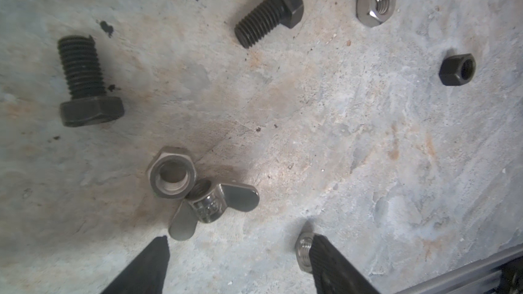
- Tap the black screw @ (92, 107) on its side farthest from the black hex nut @ (458, 67). Does it scoot right or left as the camera sees it?
= right
- Suppose the image were accidentally flipped top-to-bottom. On which side of centre would the black screw @ (92, 107) then be, right or left?
= left
- To make the black screw @ (92, 107) as far from the camera as the black hex nut @ (458, 67), which way would the black screw @ (92, 107) need to move, away from the camera or toward the camera?
= away from the camera
